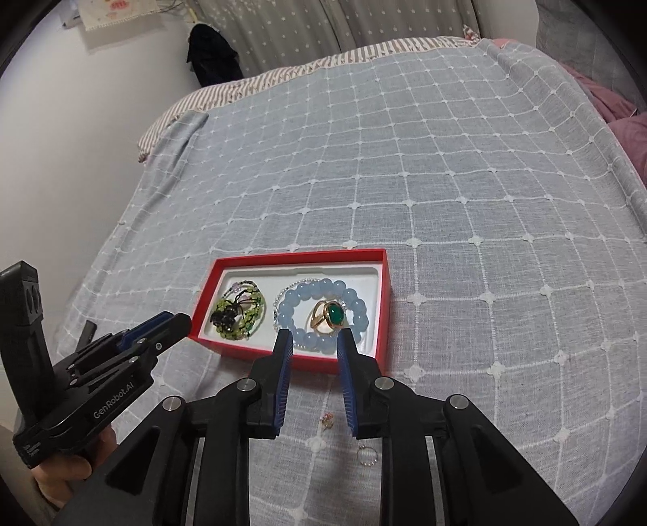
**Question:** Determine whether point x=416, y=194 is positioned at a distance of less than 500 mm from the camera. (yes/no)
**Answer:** Yes.

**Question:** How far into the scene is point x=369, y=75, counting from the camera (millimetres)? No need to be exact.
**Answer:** The depth is 527 mm.

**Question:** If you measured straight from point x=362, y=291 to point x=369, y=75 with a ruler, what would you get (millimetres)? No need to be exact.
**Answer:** ~668 mm

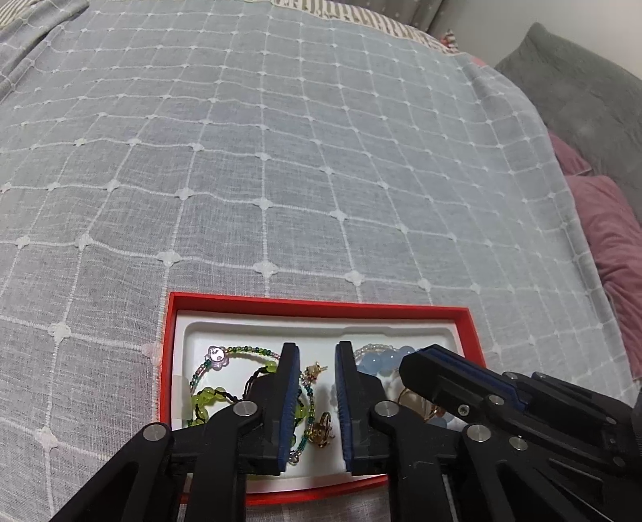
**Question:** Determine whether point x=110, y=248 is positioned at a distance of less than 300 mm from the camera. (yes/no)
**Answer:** Yes.

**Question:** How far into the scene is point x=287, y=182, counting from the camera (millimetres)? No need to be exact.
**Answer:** The depth is 281 mm.

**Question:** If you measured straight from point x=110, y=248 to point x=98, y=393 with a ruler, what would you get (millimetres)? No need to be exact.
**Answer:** ~106 mm

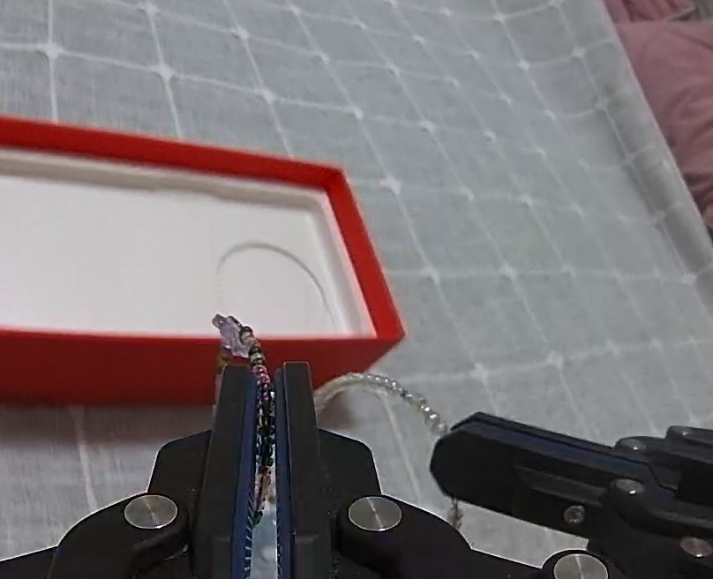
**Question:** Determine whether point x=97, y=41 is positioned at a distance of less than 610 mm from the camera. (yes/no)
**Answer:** Yes.

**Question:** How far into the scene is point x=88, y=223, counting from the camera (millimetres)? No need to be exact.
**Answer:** The depth is 234 mm.

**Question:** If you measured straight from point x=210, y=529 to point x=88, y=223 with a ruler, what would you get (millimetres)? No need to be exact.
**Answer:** ~185 mm

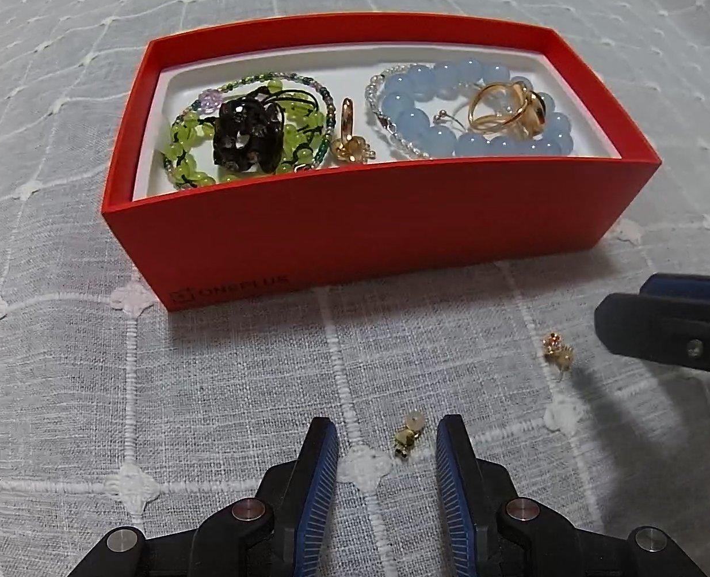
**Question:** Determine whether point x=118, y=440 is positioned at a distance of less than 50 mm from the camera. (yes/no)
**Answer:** No.

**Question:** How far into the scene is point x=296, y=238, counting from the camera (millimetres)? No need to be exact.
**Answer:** The depth is 123 mm.

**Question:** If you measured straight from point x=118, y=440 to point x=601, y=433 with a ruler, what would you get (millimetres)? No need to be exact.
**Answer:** ~163 mm

